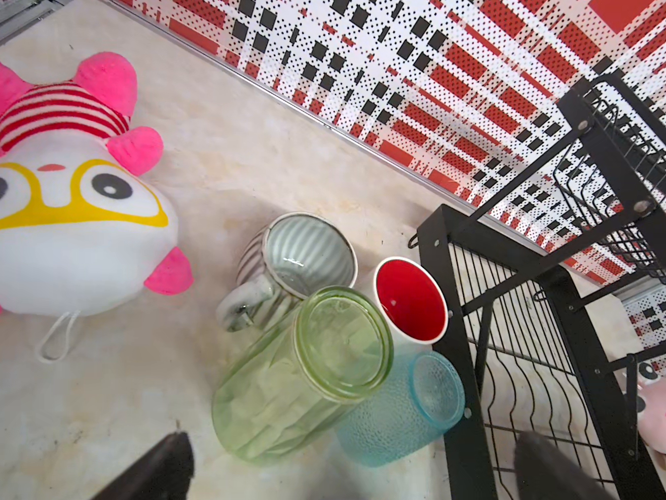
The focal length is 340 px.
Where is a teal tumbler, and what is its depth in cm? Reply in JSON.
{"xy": [414, 407], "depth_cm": 24.6}
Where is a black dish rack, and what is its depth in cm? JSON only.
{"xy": [651, 207], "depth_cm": 24.0}
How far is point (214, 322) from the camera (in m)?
0.29
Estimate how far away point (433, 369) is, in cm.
26.3
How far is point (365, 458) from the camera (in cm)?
28.9
